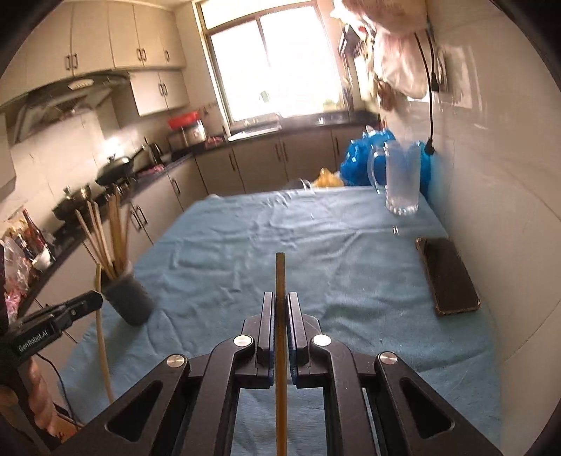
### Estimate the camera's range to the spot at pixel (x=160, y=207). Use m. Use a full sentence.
The camera's distance to the spot at pixel (x=160, y=207) comes out to 1.26 m.

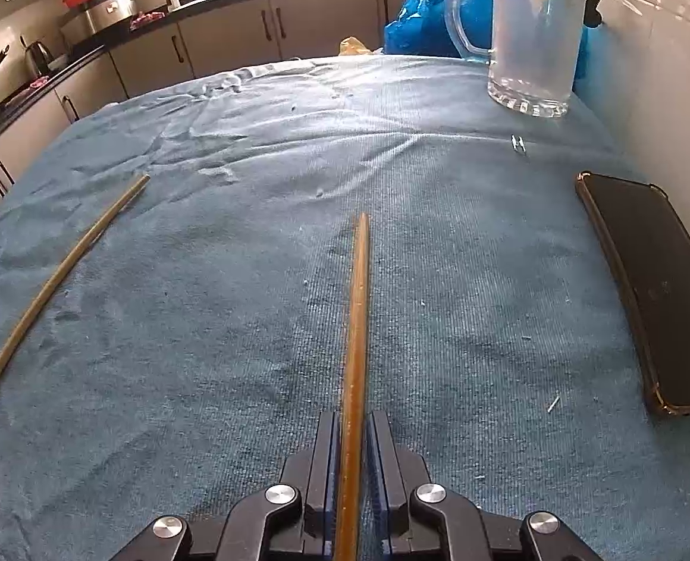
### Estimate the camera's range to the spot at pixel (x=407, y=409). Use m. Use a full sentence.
The camera's distance to the spot at pixel (x=407, y=409) comes out to 0.13 m.

